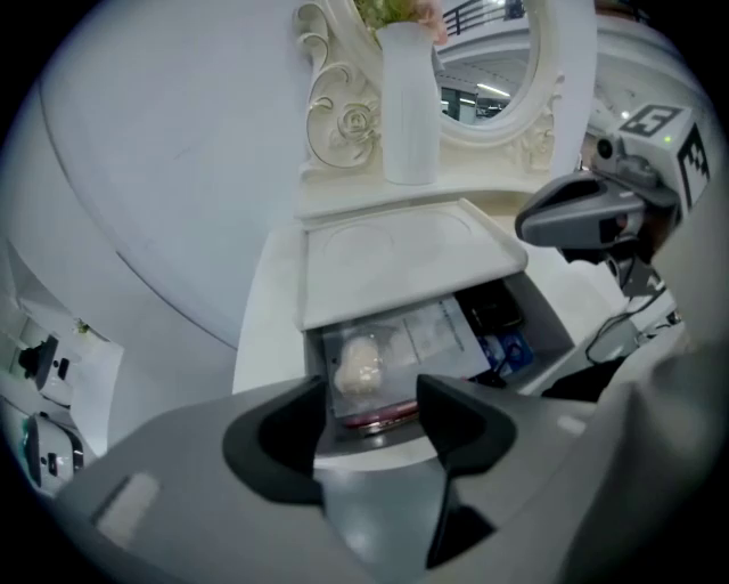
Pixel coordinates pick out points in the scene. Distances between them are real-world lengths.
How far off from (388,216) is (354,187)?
0.098 meters

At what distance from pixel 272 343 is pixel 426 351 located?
0.626 ft

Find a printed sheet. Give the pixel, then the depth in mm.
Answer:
[440, 333], 171 mm

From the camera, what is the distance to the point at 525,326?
6.26 inches

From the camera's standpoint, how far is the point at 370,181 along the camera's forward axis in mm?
271

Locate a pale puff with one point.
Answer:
(360, 364)

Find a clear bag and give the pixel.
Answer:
(343, 342)

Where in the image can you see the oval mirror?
(491, 69)

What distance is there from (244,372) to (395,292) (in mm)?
218

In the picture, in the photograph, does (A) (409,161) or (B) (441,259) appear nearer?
(B) (441,259)

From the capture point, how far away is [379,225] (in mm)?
211

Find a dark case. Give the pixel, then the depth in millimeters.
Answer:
[493,308], 172 millimeters

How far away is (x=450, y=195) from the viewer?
273mm

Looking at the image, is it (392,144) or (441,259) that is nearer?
(441,259)

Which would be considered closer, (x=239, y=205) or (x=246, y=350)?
(x=246, y=350)

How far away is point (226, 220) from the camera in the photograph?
0.331 metres

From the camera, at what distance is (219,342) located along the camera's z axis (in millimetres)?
693

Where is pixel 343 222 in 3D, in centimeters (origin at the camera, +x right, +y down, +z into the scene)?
(-3.4, -9.3, 22.3)

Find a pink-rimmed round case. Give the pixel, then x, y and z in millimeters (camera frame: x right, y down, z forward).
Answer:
(382, 418), at (13, 115, 135)

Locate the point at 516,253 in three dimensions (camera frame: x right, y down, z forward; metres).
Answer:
(0.167, -0.042, 0.156)

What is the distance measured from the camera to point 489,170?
0.313m

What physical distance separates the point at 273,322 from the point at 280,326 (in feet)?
0.050

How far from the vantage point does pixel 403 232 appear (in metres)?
0.198
